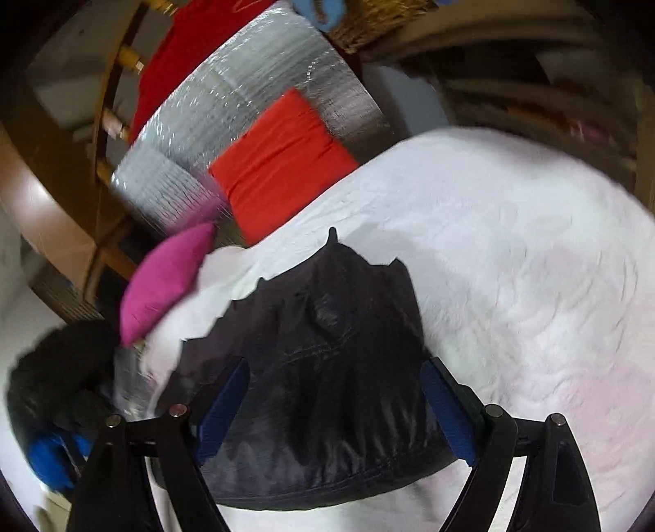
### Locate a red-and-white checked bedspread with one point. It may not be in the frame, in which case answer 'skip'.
skip

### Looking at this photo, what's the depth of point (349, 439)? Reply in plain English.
Point (349, 439) is at a depth of 14.9 cm.

